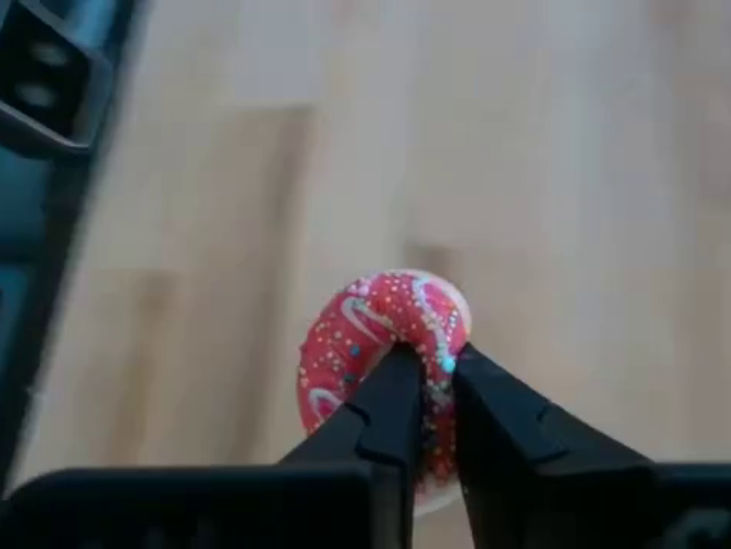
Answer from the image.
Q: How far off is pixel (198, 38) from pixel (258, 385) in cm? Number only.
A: 15.5
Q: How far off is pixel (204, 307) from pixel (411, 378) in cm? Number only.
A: 12.1
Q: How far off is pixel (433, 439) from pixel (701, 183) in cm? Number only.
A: 12.0
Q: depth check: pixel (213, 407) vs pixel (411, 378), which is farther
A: pixel (213, 407)
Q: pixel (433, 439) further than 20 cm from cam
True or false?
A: false
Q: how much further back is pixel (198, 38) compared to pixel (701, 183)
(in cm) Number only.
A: 7.7
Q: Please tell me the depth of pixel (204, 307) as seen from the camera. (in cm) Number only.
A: 18.5
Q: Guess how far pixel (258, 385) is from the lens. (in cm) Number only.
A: 17.1
